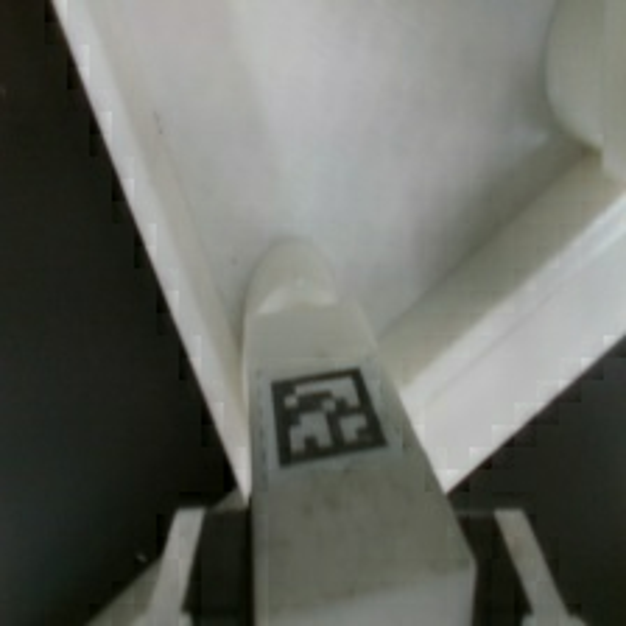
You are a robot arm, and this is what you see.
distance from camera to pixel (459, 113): 15 centimeters
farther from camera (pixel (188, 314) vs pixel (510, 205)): pixel (510, 205)
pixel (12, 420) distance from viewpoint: 15 centimeters
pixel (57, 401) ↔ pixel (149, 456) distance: 3 centimeters
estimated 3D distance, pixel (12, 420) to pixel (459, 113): 16 centimeters
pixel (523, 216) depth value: 15 centimeters
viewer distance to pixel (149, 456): 16 centimeters
